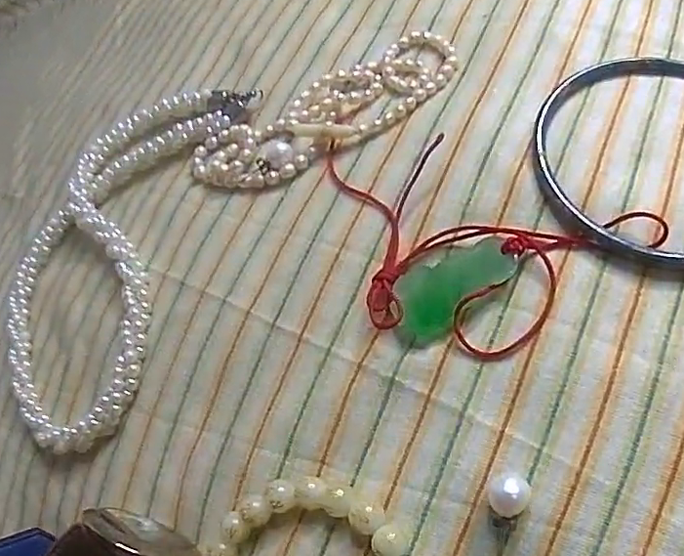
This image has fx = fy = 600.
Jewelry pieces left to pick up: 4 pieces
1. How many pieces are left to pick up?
There are 4 pieces left to pick up.
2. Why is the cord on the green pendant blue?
The cord on the green pendant is actually red, not blue.
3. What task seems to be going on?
Sorting or picking up jewelry.
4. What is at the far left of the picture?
It is a white beaded necklace, looped on the cloth.
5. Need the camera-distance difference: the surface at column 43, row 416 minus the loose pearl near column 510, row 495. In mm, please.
70 mm
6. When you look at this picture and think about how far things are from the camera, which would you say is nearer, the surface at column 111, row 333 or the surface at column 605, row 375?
The surface at column 605, row 375
